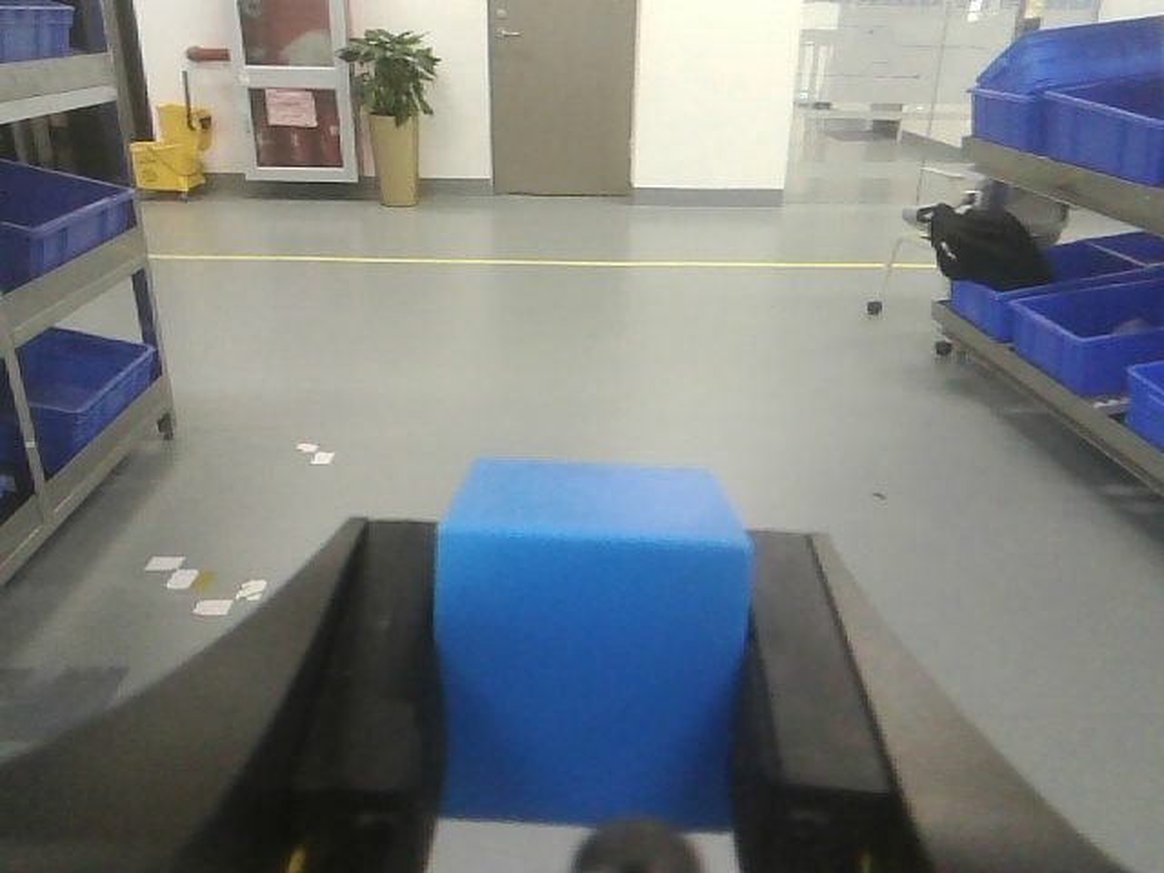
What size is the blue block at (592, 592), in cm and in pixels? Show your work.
Physical span ≈ 4.0 cm
Edge pixels: (582, 822), (598, 466)
Span in pixels = sqrt((598 - 582)^2 + (822 - 466)^2) = 356 px
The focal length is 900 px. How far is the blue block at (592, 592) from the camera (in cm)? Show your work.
Distance from the camera = focal length * physical span / span in pixels = 900 * 4.0 / 356 = 10.1 cm
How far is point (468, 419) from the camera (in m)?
2.523
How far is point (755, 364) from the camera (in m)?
2.924
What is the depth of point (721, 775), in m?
0.097
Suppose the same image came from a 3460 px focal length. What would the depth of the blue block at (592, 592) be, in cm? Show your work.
Distance from the camera = focal length * physical span / span in pixels = 3460 * 4.0 / 356 = 38.9 cm
